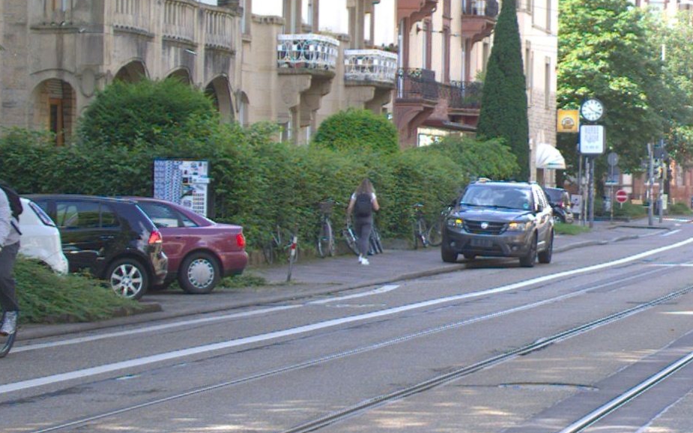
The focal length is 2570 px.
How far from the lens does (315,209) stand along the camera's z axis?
4697 centimetres

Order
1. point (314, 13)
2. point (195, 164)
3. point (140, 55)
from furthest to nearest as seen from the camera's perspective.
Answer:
point (314, 13), point (140, 55), point (195, 164)

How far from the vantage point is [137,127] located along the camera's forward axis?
150 feet

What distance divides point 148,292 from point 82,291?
215 inches

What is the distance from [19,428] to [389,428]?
7.46 ft

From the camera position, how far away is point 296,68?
68894 mm

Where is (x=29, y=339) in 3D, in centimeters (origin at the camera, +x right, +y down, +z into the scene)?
(-281, 109, 2287)

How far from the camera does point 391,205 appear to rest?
158ft

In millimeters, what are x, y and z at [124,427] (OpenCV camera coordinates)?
(-1364, 1287, 15851)

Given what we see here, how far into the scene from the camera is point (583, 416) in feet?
56.2

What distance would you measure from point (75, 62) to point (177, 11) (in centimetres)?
355

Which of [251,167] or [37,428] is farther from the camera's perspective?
[251,167]

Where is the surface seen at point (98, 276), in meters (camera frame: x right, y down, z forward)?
(-2.85, 0.69, 29.61)

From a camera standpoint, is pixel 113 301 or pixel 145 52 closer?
pixel 113 301

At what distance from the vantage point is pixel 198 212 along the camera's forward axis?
37.2m

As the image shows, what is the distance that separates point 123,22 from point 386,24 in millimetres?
30084

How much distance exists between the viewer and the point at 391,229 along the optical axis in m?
48.2

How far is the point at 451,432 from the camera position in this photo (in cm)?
1573

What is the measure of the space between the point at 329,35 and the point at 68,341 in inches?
1710

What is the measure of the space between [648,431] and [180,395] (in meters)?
3.87

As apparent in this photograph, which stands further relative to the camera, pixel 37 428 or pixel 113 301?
pixel 113 301

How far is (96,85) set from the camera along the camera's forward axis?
4992 cm

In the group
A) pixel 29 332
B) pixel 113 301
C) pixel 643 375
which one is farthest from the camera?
pixel 113 301
